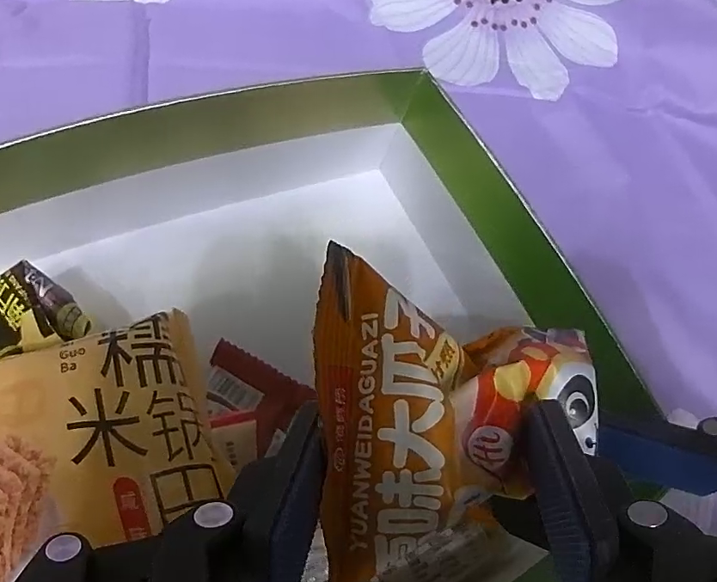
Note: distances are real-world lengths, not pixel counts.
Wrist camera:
Prompt: Determine the distance from the point at (158, 293) to the point at (590, 270).
Response: I get 22.9cm.

Prompt: Would the point at (713, 388) be farther from the viewpoint than the point at (228, 124)?
Response: yes

Prompt: nearer the camera? the point at (158, 293) or the point at (118, 431)
Response: The point at (118, 431).

